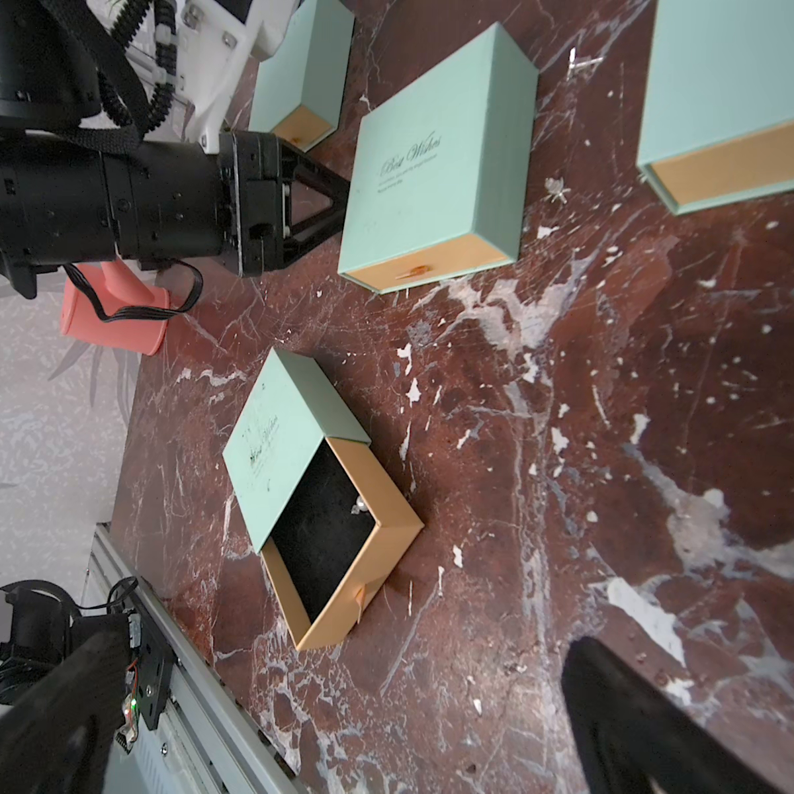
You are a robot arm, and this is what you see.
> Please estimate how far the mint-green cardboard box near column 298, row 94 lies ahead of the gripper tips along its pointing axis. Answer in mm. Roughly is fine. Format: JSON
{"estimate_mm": 329}
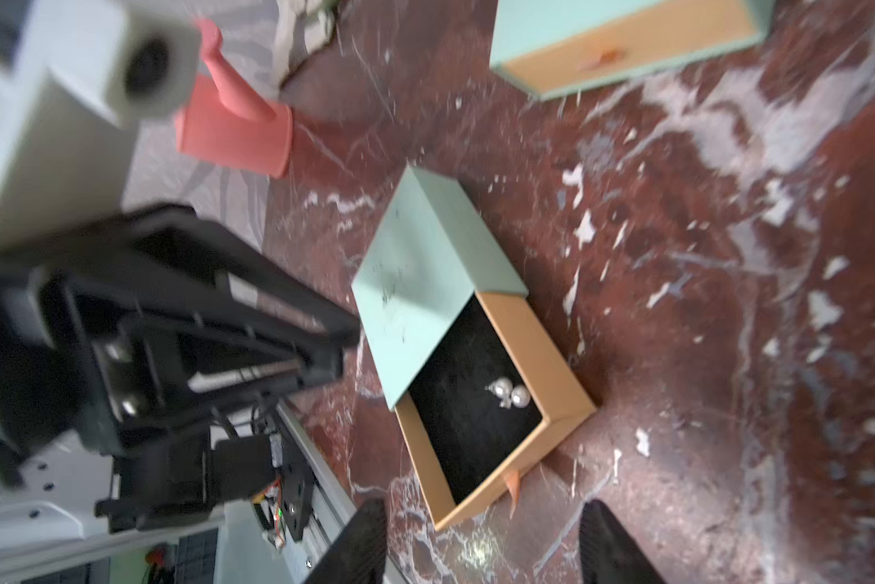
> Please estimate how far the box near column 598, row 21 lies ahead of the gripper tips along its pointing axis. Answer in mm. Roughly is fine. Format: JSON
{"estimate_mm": 86}
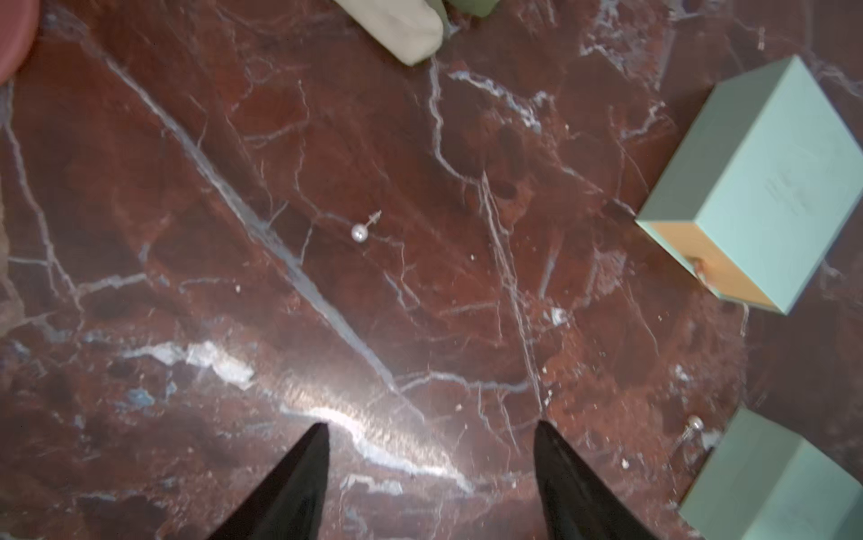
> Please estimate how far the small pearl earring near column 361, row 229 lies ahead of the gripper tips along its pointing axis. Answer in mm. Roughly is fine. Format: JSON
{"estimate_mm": 81}
